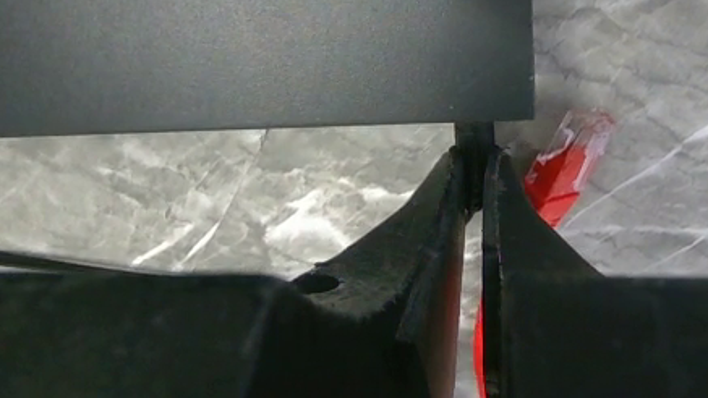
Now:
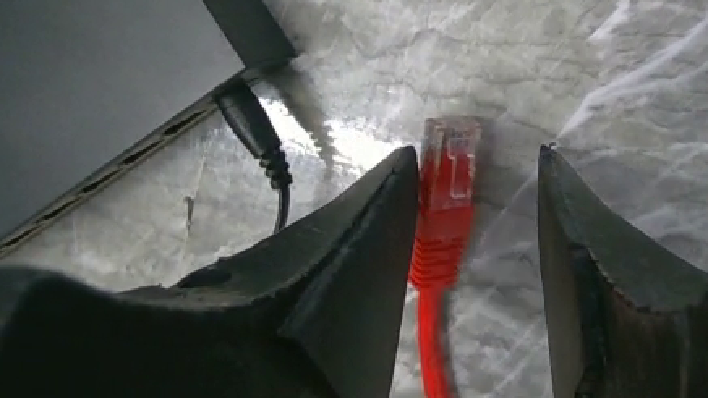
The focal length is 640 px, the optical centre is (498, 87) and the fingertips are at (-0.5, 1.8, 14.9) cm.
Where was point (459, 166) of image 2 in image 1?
[590, 161]
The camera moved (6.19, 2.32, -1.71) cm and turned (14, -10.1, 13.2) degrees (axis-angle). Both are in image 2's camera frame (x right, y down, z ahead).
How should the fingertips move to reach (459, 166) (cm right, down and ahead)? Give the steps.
In image 1: (590, 161)
Lens distortion: small
Corrected for the turn = (590, 161) rotated by (-14, 10.1, -13.2) degrees = (754, 294)
Disparity in x = 754 − 459 = 295 px
Pixels from centre = 754 − 498 = 256 px
Depth = (focal length × move right − pixels from centre × move ahead) ÷ disparity = (640 × 6.19 − 256 × (-1.71)) ÷ 295 = (3961.6 − (-437.76)) ÷ 295 = 4399.36 ÷ 295 = 14.9 cm
Right of the camera = (x − centre x) × depth ÷ focal length = (459 − 498) × 14.9 ÷ 640 = -0.9 cm
Down from the camera = (y − centre y) × depth ÷ focal length = (166 − 87) × 14.9 ÷ 640 = 1.8 cm
Offset = (right, down, depth) − fingertips = (-0.9, 1.8, 14.9) − (-0.5, 1.8, 14.9) = (-0.4, 0.0, 0.0) cm
Between the fingers? yes
